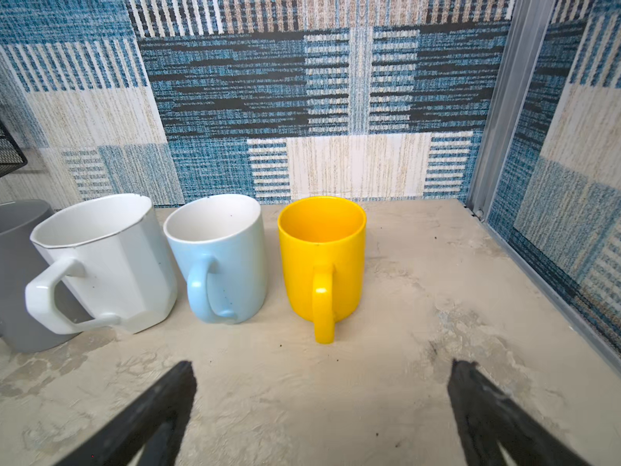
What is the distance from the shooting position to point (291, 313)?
280 millimetres

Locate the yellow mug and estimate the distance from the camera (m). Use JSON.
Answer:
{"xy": [321, 262], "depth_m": 0.212}

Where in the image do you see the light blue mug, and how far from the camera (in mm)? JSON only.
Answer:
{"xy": [221, 262], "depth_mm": 218}

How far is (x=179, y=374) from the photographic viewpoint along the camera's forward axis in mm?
88

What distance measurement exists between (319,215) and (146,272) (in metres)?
0.168

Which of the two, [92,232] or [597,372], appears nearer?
[597,372]

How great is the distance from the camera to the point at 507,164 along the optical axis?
1.377ft

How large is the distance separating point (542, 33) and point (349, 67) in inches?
10.37

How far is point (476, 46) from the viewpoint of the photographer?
14.88 inches

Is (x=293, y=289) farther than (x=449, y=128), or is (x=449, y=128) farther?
(x=449, y=128)

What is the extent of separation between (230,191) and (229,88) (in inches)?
6.64

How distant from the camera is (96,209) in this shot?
0.264m

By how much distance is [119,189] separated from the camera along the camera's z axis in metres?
0.523

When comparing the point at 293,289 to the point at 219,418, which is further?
the point at 293,289

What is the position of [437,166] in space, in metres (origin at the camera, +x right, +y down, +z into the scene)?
(0.234, -0.114, 0.469)

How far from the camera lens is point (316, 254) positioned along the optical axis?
0.687ft

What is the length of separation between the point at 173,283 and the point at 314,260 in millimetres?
164

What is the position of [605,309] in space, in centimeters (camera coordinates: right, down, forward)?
(32.3, 7.8, 27.2)

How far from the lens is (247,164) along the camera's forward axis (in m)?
0.489
